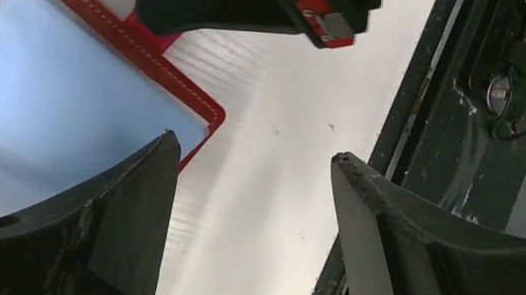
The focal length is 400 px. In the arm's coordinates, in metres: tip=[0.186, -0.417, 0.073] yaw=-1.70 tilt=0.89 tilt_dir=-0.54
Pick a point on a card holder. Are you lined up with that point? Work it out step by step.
Card holder: pixel (58, 90)
Where the gripper would land, going straight down: (211, 143)
Error right in the picture ~ -0.066 m
Error up in the picture ~ 0.028 m
Picture right, in the arm's axes = (cos(yaw), sin(yaw)) = (cos(-1.70), sin(-1.70)) = (-0.129, -0.992)
Picture up, in the arm's axes = (-sin(yaw), cos(yaw)) = (0.992, -0.129)
Move = error right * picture right + error up * picture up = -0.066 * (-0.129, -0.992) + 0.028 * (0.992, -0.129) = (0.036, 0.062) m
New position = tip + move = (0.186, -0.417) + (0.036, 0.062) = (0.222, -0.355) m
Length of the move = sqrt(0.036**2 + 0.062**2) = 0.072 m
Lined up (within 0.02 m)? 0.072 >= 0.02, so no
